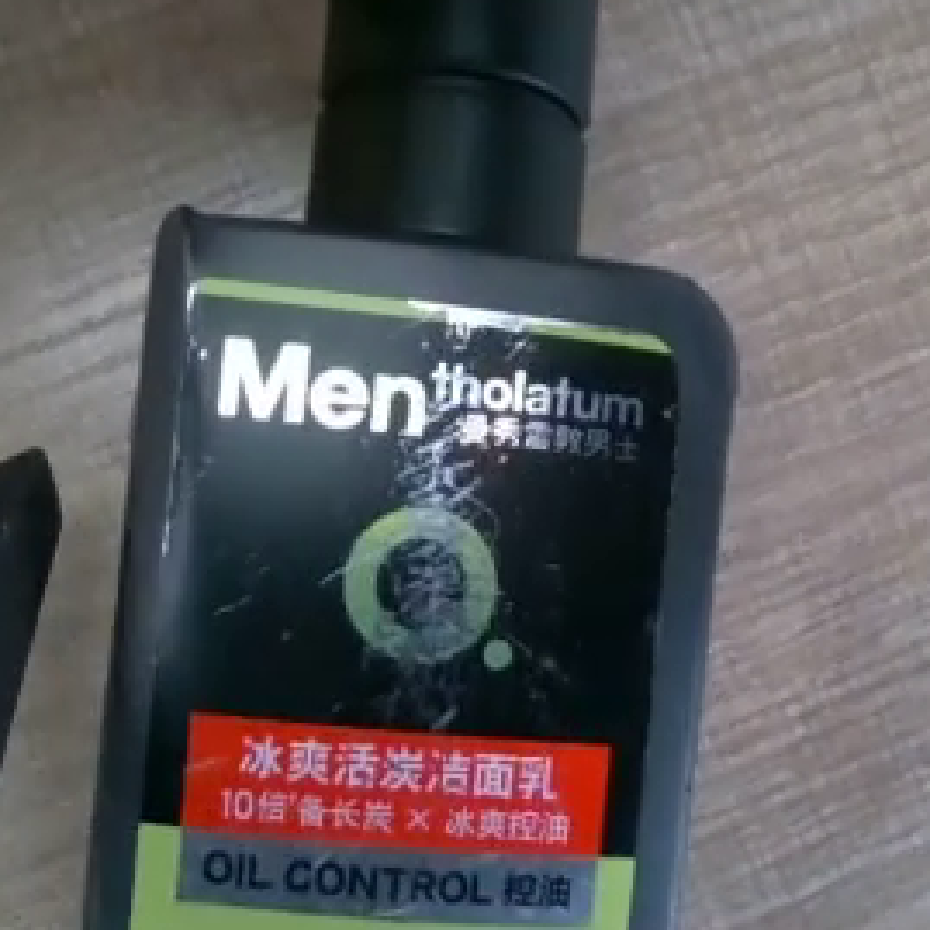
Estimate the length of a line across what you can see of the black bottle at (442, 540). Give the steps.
Real size ~ 5.7 cm
Edges: (130, 507), (711, 569)
Size in the image = sqrt((711 - 130)**2 + (569 - 507)**2) = 584 px
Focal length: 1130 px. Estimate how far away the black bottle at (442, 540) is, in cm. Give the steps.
Depth = focal length * real size / size in the image = 1130 * 5.7 / 584 = 11.0 cm
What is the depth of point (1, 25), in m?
0.159
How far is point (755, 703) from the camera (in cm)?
16.6
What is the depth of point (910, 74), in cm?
16.5
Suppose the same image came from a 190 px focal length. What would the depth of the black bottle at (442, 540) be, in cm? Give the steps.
Depth = focal length * real size / size in the image = 190 * 5.7 / 584 = 1.9 cm
